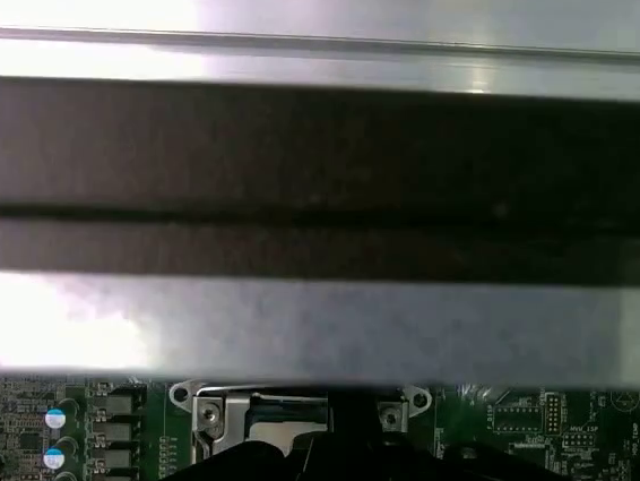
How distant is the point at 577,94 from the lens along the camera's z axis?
20.3 centimetres

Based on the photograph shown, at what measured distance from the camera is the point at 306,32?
0.657 ft

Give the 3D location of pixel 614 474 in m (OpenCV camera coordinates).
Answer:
(0.120, 0.095, 0.181)

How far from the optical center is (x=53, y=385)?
0.176m

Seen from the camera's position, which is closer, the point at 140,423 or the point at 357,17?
the point at 140,423

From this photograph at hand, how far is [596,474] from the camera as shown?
7.11 inches

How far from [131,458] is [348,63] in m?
0.186

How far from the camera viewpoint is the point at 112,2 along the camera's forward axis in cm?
19.8

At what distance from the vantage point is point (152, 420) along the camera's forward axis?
0.176 meters

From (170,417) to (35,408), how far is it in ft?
0.172

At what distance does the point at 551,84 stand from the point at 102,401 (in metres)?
0.237

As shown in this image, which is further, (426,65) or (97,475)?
(426,65)

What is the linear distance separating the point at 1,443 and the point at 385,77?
21.8cm

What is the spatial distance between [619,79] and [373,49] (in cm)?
11.6

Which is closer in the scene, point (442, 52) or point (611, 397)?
point (611, 397)

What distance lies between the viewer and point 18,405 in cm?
17.5

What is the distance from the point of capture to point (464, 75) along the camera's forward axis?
0.202 meters

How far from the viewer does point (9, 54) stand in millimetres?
197

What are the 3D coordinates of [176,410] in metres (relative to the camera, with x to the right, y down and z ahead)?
(-0.056, 0.066, 0.176)

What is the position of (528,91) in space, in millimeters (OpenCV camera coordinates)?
(97, -69, 204)

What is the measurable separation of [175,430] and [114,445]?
0.023 meters
